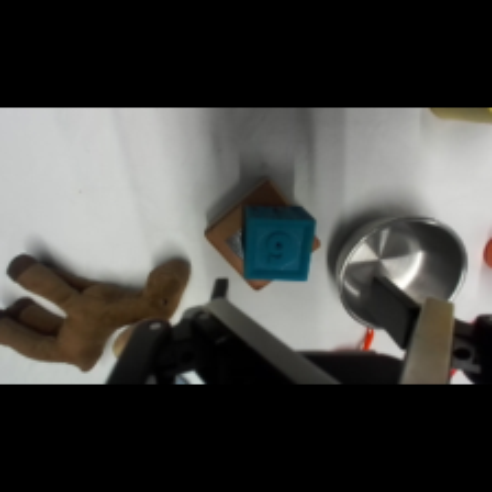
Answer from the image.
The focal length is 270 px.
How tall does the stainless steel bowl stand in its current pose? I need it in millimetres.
49 mm

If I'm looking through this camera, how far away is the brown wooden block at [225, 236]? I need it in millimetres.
269 mm

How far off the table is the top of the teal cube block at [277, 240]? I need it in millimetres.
96 mm

